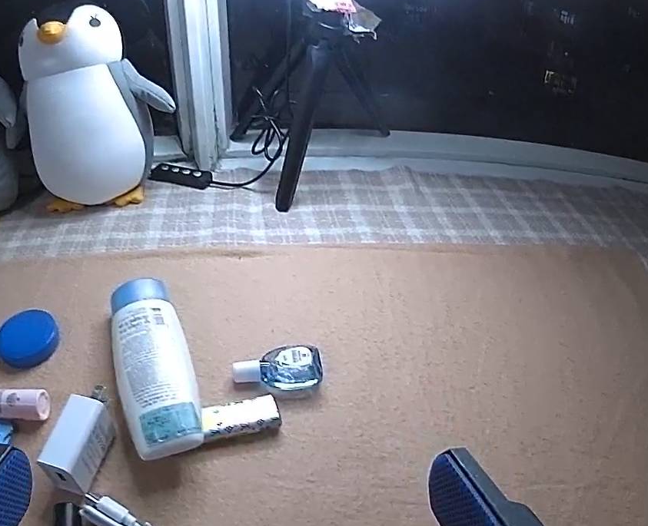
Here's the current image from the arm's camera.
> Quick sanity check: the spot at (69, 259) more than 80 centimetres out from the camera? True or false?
False
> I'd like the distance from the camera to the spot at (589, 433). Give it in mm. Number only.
283
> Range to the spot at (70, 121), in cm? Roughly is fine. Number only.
38
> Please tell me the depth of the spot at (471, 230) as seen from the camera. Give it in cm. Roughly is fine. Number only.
46
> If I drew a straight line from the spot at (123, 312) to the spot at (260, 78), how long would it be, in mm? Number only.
317
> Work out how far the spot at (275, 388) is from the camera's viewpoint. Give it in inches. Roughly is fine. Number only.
11
